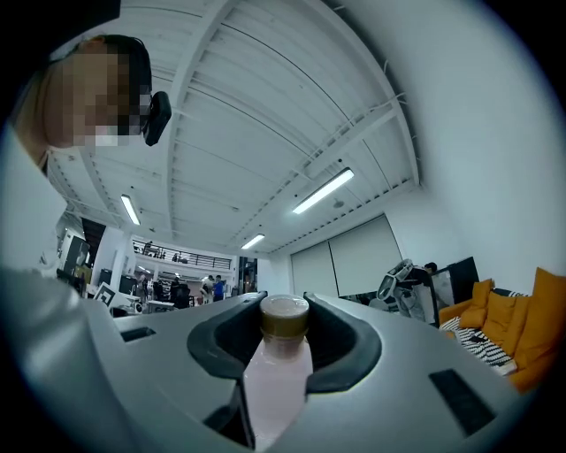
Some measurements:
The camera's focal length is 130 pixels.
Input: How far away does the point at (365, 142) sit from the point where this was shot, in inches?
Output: 65.6 in
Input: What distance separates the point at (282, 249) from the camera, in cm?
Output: 553.0 cm
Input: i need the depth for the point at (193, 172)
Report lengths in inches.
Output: 77.3 in
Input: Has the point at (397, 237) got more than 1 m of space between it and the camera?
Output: yes
